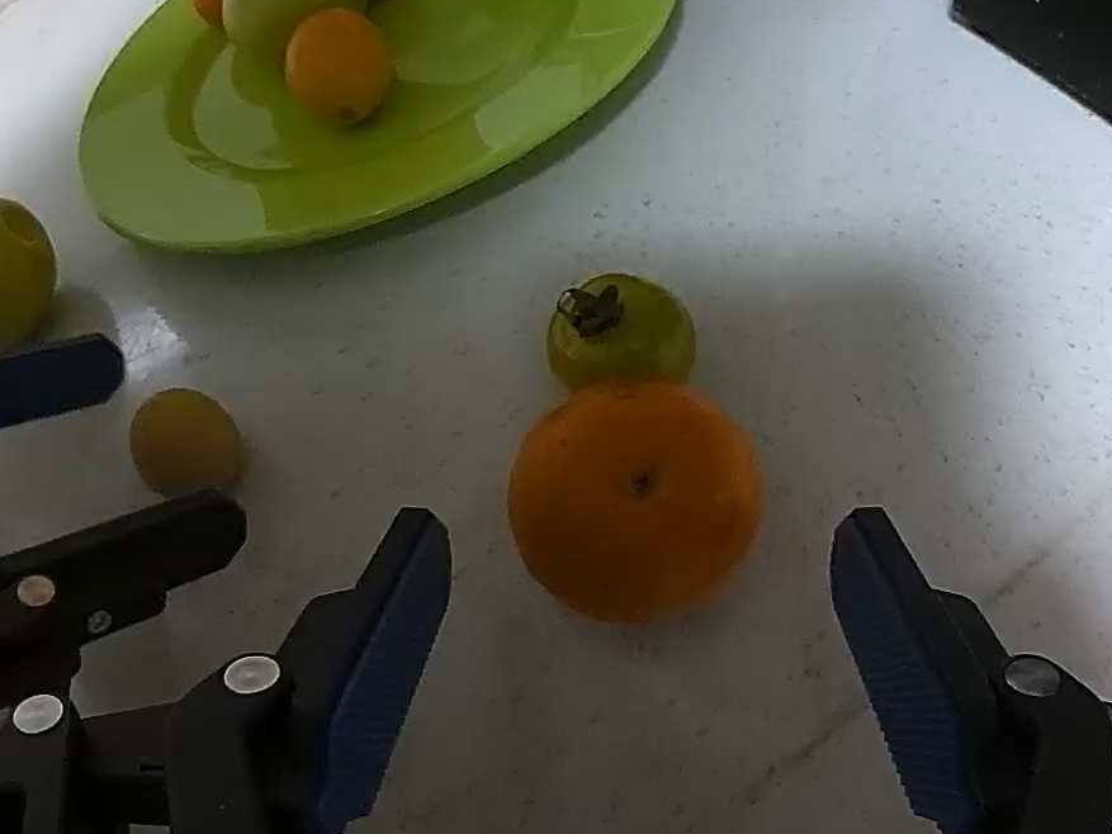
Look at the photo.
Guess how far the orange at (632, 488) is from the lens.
0.118 m or so.
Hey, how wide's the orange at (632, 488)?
About 0.041 m across.
